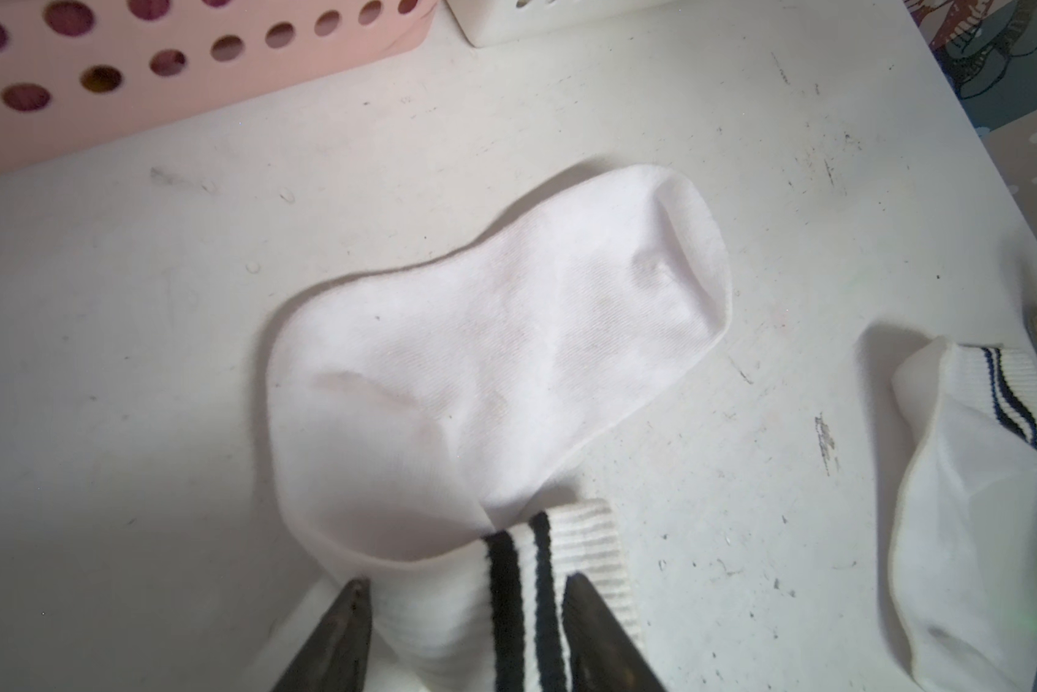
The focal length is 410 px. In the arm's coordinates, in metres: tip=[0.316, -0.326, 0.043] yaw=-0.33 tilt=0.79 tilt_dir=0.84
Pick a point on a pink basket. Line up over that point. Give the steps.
Pink basket: pixel (9, 85)
Going straight down, the gripper lands at: (453, 586)
Offset right in the image ≈ -0.100 m
Offset up in the image ≈ 0.098 m
Image right, in the arm's axes = (cos(yaw), sin(yaw)) = (cos(-0.33), sin(-0.33)) = (0.946, -0.324)
Image up, in the arm's axes = (-sin(yaw), cos(yaw)) = (0.324, 0.946)
Move = offset right * image right + offset up * image up = -0.100 * (0.946, -0.324) + 0.098 * (0.324, 0.946) = (-0.063, 0.125) m
New position = tip + move = (0.316, -0.326) + (-0.063, 0.125) = (0.253, -0.201) m
Distance to move = sqrt((-0.063)^2 + 0.125^2) = 0.140 m
Already lined up (within 0.02 m)? 0.140 >= 0.02, so no
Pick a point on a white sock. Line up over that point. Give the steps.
White sock: pixel (450, 372)
Going straight down, the gripper lands at: (453, 586)
Offset right in the image ≈ 0.007 m
Offset up in the image ≈ 0.055 m
Image right, in the arm's axes = (cos(yaw), sin(yaw)) = (cos(-0.33), sin(-0.33)) = (0.946, -0.324)
Image up, in the arm's axes = (-sin(yaw), cos(yaw)) = (0.324, 0.946)
Move = offset right * image right + offset up * image up = 0.007 * (0.946, -0.324) + 0.055 * (0.324, 0.946) = (0.024, 0.050) m
New position = tip + move = (0.316, -0.326) + (0.024, 0.050) = (0.340, -0.276) m
Distance to move = sqrt(0.024^2 + 0.050^2) = 0.055 m
Already lined up (within 0.02 m)? 0.055 >= 0.02, so no
